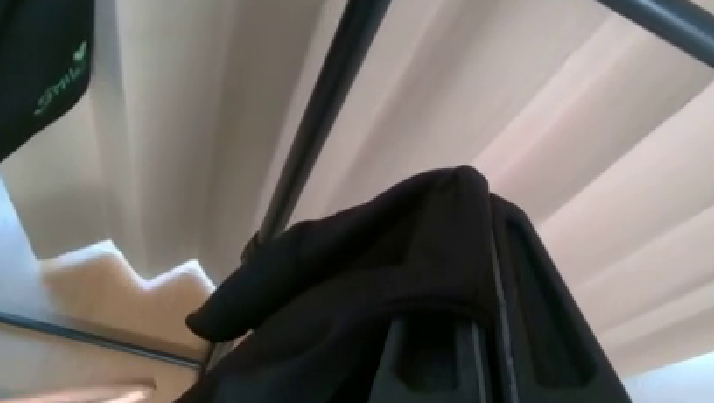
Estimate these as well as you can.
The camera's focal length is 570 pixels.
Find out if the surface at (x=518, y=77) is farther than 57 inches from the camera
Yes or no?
no

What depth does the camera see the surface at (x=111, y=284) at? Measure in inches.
48 inches

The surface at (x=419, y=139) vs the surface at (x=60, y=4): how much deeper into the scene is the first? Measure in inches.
5 inches

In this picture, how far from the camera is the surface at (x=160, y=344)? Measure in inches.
46 inches

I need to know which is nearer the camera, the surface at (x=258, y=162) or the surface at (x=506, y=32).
the surface at (x=506, y=32)

